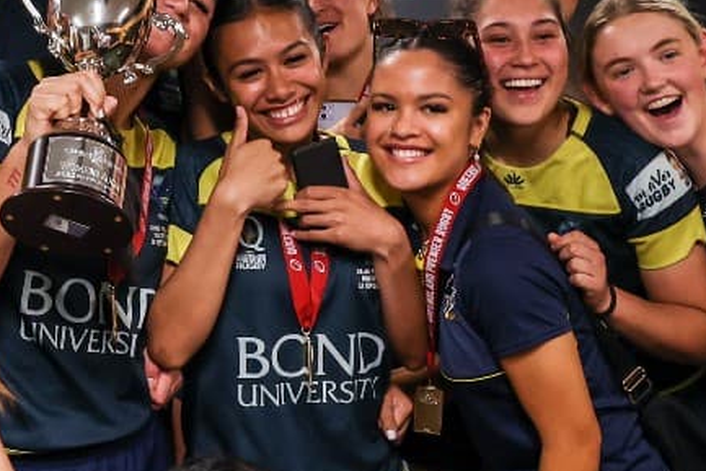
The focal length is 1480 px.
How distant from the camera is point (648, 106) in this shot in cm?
235

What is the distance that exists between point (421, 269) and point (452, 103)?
26cm

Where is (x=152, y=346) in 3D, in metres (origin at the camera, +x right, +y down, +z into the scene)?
(-0.29, 0.16, 2.13)

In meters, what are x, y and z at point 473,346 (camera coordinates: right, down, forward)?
(0.17, 0.15, 2.08)

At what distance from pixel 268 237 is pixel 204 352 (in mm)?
194

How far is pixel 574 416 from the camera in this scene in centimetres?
202

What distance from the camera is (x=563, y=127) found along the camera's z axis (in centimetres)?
241

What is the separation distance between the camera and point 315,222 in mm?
2108

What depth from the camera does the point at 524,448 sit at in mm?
2114

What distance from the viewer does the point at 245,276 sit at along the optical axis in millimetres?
2149

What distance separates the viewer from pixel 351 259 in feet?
7.18

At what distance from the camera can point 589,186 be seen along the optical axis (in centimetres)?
233

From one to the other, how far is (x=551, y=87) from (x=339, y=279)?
497mm

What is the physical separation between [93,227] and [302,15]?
0.63 meters

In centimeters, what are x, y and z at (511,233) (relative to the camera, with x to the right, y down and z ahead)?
(22, 0, 207)

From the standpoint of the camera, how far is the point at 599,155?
2.35 meters

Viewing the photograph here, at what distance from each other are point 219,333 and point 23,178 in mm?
539

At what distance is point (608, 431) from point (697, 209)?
403 mm
